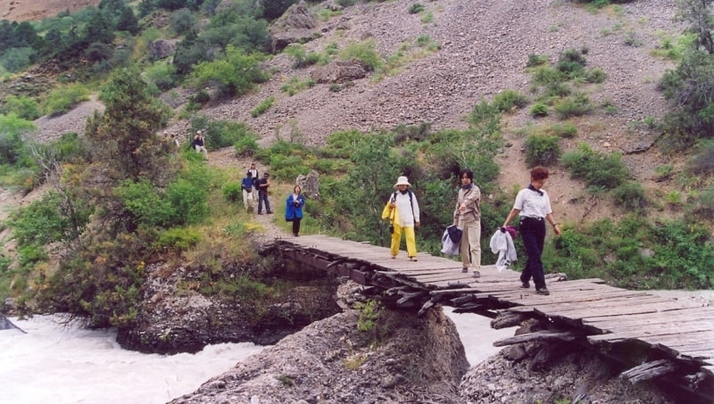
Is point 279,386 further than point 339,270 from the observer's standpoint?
No

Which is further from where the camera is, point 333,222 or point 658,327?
point 333,222

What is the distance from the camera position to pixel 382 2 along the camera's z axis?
45250mm

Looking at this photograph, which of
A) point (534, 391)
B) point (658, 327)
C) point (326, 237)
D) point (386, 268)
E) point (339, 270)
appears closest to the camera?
point (658, 327)

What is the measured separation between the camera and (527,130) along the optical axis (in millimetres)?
24531

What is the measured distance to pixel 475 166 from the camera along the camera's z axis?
1956 centimetres

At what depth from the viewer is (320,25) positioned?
43.3 meters

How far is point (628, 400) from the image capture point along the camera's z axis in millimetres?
6102

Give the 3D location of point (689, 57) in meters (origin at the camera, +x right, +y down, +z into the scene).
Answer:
(12.07, -5.25, 22.31)

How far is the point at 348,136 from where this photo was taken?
26.2 m

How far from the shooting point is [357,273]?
37.3 ft

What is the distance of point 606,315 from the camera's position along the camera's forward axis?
21.6 ft

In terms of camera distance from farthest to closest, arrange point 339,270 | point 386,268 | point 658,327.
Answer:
point 339,270, point 386,268, point 658,327

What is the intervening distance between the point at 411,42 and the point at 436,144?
51.1 feet

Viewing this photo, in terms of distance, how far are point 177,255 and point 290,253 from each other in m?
3.09

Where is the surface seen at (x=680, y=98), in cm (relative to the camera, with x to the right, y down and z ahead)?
(1171, -375, 2223)

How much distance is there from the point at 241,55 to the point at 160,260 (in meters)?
22.3

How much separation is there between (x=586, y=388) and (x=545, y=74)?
23.7m

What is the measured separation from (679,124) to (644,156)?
1.59 m

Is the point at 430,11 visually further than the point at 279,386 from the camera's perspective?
Yes

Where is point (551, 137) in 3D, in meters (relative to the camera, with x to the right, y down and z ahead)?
(7.31, -2.42, 23.12)

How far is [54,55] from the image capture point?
156 ft

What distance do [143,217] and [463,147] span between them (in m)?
10.3
